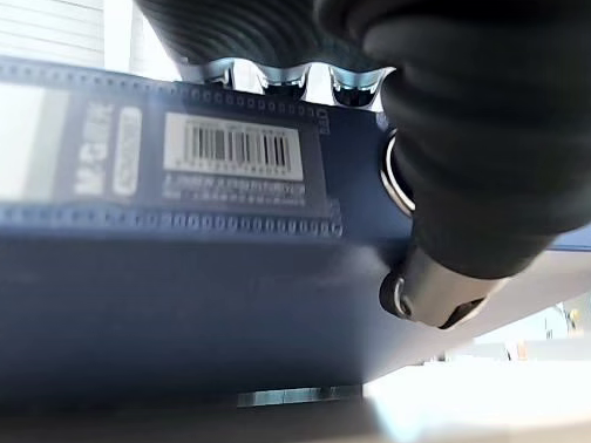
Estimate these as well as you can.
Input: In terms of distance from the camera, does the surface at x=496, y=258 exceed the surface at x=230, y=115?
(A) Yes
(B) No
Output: (B) No
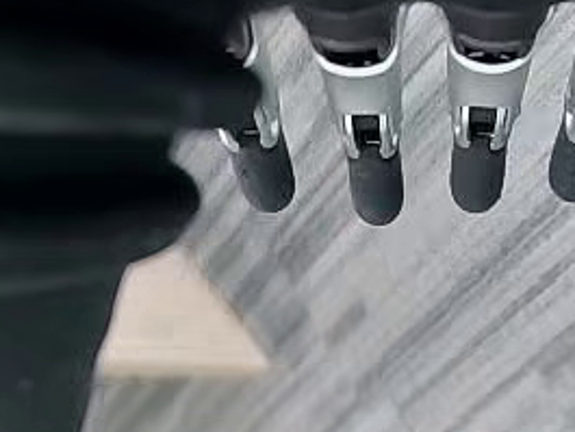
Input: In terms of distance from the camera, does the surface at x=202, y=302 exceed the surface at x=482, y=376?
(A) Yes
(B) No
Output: (A) Yes
